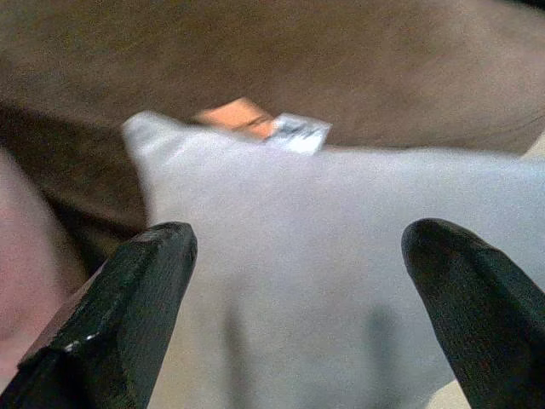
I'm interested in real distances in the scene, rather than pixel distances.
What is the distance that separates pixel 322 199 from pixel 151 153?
10.5cm

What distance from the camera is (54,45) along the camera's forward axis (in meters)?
0.255

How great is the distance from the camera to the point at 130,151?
0.270 m

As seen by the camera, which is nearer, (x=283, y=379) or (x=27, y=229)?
(x=283, y=379)

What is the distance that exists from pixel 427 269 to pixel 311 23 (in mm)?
239

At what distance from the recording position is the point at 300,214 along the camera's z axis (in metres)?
0.186

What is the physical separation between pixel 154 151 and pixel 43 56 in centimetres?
13.9

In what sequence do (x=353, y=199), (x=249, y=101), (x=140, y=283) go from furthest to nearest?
1. (x=249, y=101)
2. (x=353, y=199)
3. (x=140, y=283)

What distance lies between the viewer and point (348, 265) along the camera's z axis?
0.606 feet

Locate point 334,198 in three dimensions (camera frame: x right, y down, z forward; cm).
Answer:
(3.1, -0.5, 19.0)

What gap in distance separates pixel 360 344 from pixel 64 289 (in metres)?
0.293

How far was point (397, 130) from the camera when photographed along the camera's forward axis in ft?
0.844

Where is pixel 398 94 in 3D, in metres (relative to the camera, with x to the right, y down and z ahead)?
(0.090, -0.084, 0.257)

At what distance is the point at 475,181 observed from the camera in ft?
0.667

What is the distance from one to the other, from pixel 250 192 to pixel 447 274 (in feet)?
0.402

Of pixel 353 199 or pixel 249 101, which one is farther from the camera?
pixel 249 101

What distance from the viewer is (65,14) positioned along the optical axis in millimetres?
263

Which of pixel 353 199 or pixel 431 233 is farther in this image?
pixel 353 199

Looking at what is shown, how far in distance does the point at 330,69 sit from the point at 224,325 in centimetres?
19.0

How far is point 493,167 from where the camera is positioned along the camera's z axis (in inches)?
8.33

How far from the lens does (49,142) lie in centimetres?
29.4

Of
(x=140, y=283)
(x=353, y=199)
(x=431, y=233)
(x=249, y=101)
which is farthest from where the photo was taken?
(x=249, y=101)

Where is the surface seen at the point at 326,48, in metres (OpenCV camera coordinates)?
(0.036, -0.120, 0.259)
